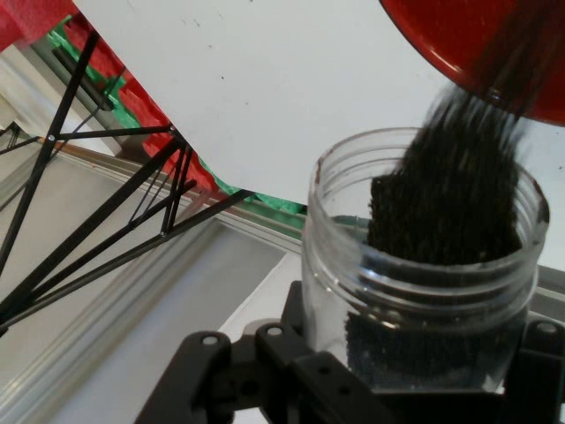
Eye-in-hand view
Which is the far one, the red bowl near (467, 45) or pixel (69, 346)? Pixel (69, 346)
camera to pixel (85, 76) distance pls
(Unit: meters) 1.098 meters
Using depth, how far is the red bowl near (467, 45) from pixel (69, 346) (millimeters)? 998 millimeters
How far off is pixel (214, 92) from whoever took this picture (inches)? 23.0 inches
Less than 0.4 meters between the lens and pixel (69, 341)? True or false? False
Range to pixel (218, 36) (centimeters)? 48.5 centimeters
